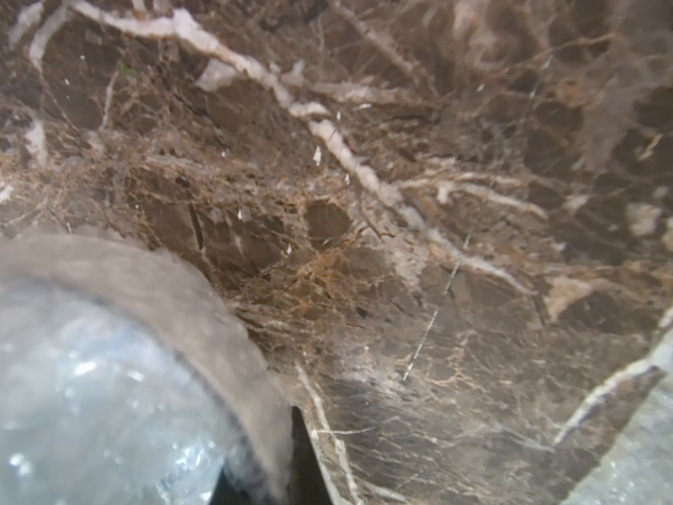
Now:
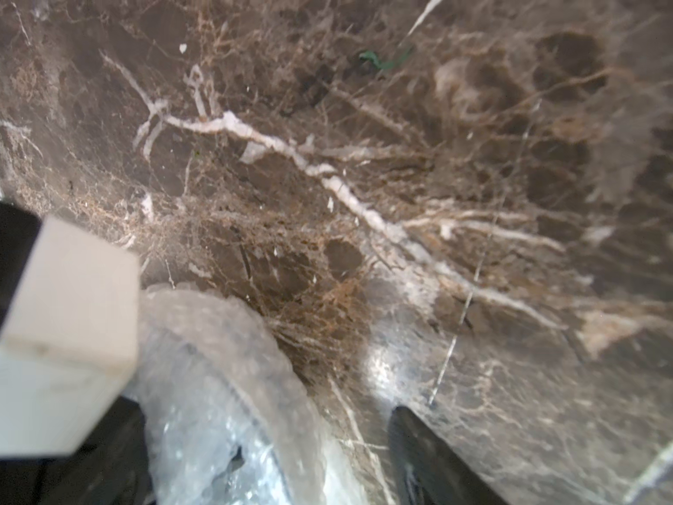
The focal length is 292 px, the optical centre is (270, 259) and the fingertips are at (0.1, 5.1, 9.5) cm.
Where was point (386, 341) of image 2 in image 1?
[365, 318]
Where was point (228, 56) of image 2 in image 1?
out of view
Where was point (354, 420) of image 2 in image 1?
[321, 407]
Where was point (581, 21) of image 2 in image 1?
out of view
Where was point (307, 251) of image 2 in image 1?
[283, 215]
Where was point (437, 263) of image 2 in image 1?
[430, 229]
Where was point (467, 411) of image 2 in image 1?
[439, 383]
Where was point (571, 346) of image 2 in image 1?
[537, 311]
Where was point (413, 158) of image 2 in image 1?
[419, 107]
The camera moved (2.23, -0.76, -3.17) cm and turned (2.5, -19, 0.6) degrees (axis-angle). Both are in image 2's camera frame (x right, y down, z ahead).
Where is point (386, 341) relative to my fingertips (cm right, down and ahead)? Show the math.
Match in image 1: (365, 318)
Lens distortion: small
With the camera's turn undone = (365, 318) rotated by (-2.5, 19, -0.6) degrees = (493, 343)
Disparity in x = 493 − 386 = 107 px
Pixels from centre = 493 − 270 = 223 px
Depth = (focal length × move right − pixels from centre × move ahead) / disparity = (292 × 2.23 − 223 × (-3.17)) / 107 = (651.16 − (-706.91)) / 107 = 1358.07 / 107 = 12.7 cm
Right of the camera ≈ 5.0 cm
Down from the camera ≈ 3.3 cm
Offset = (right, down, depth) − fingertips = (5.0, 3.3, 12.7) − (0.1, 5.1, 9.5) = (4.9, -1.8, 3.2) cm
If I closed now, would that point be between the fingertips? no
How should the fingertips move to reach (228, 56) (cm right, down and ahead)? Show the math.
Match in image 1: out of view, so can't triangulate
Estimated depth ≈ 12.5 cm
Right of the camera ≈ -1.8 cm
Down from the camera ≈ -8.1 cm
Offset = (right, down, depth) − fingertips = (-1.8, -8.1, 12.5) − (0.1, 5.1, 9.5) = (-1.9, -13.2, 3.0) cm
If I closed now, would that point be between the fingertips? no
